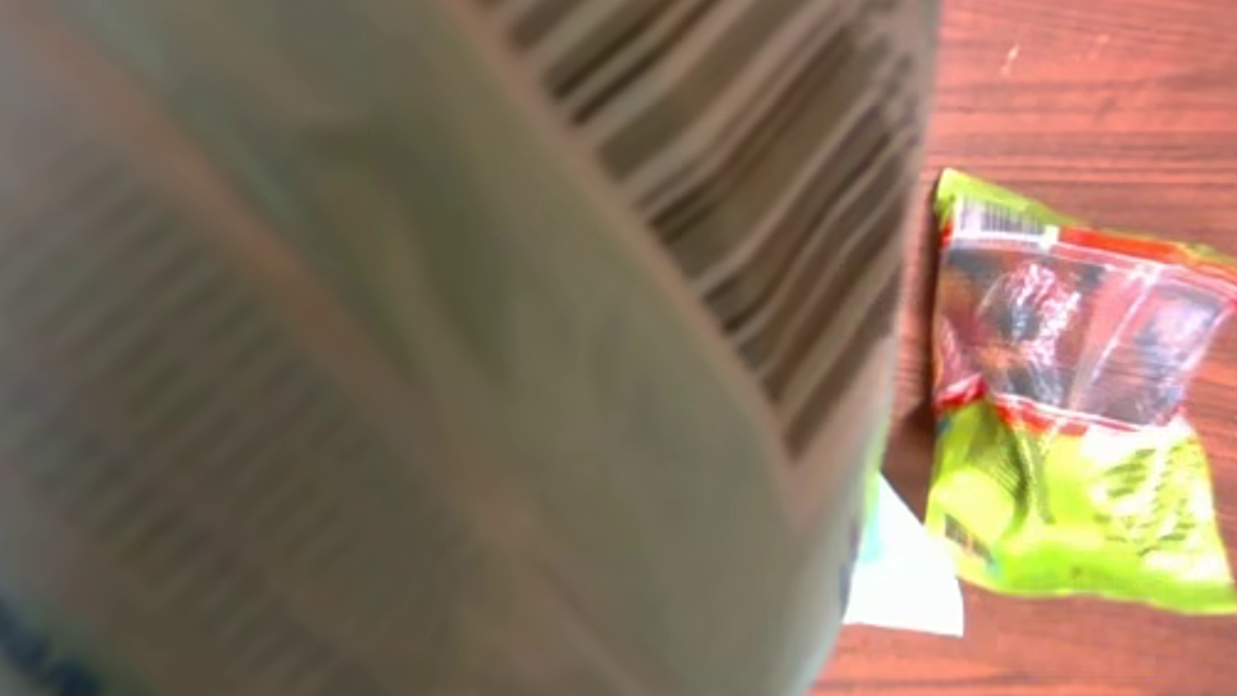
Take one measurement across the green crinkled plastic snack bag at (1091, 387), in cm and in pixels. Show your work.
Real size ≈ 15.1 cm
Opposite edges: (1064, 593), (1112, 233)
Apparent size = sqrt((1112 - 1064)^2 + (593 - 233)^2) = 363 px
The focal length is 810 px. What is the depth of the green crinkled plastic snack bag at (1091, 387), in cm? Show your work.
Distance = focal length * real size / apparent size = 810 * 15.1 / 363 = 33.7 cm
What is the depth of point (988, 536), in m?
0.322
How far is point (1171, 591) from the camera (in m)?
0.337
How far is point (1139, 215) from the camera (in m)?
0.354
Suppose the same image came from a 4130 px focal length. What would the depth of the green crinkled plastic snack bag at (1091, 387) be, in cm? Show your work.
Distance = focal length * real size / apparent size = 4130 * 15.1 / 363 = 171.8 cm
